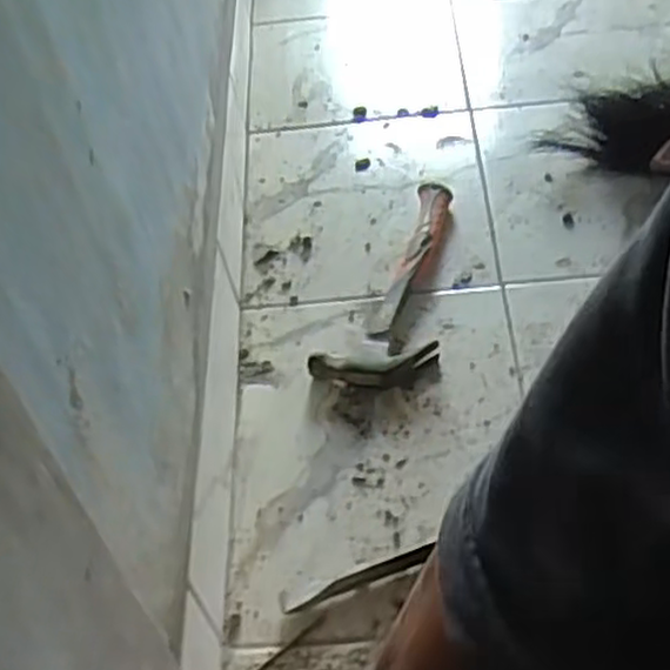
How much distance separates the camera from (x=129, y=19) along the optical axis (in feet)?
2.217

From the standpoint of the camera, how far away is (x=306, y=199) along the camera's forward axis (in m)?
1.084

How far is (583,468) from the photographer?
0.672 feet

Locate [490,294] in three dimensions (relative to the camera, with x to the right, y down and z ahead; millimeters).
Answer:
(169, -44, 894)

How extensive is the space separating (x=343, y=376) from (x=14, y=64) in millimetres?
463

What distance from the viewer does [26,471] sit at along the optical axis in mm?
266

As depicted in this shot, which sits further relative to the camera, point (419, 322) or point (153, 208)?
point (419, 322)

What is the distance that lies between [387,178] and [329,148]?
0.123 meters

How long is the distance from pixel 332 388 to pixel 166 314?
0.231 metres

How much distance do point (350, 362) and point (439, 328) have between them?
109mm

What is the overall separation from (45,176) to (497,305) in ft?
1.792

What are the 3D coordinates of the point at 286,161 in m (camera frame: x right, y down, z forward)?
(-0.064, -0.240, 1.158)

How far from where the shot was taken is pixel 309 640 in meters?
0.646

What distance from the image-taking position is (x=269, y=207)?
1.080 metres

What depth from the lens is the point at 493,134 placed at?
113.0 cm

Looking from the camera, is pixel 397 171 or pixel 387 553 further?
pixel 397 171

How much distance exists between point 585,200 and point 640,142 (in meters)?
0.114

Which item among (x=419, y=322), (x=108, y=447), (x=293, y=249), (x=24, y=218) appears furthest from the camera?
(x=293, y=249)

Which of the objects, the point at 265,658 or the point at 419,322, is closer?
the point at 265,658

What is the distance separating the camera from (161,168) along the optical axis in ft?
2.294

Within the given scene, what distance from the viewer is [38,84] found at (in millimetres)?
453

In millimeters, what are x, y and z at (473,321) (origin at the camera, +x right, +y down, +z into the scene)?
(145, -15, 866)

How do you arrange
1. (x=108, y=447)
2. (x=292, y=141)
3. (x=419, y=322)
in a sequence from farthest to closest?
(x=292, y=141)
(x=419, y=322)
(x=108, y=447)
